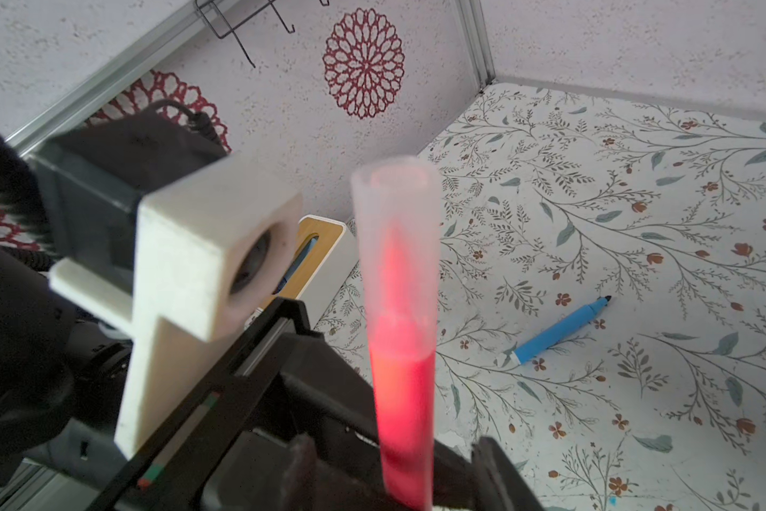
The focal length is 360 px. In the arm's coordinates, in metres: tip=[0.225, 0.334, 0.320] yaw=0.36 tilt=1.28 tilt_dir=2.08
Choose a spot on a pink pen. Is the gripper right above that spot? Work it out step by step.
Pink pen: pixel (403, 402)
Going straight down, the gripper lands at: (394, 459)
Gap right in the image ≈ 0.012 m
Gap up in the image ≈ 0.004 m
Image right, in the arm's axes = (cos(yaw), sin(yaw)) = (cos(0.36), sin(0.36)) = (0.936, 0.352)
Image up, in the arm's axes = (-sin(yaw), cos(yaw)) = (-0.352, 0.936)
Move = gap right × image right + gap up × image up = 0.012 × (0.936, 0.352) + 0.004 × (-0.352, 0.936) = (0.010, 0.008) m
New position = tip + move = (0.225, 0.334) + (0.010, 0.008) = (0.235, 0.342) m
Length of the move = √(0.010² + 0.008²) = 0.013 m
Lined up (within 0.02 m)? 0.013 < 0.02, so yes
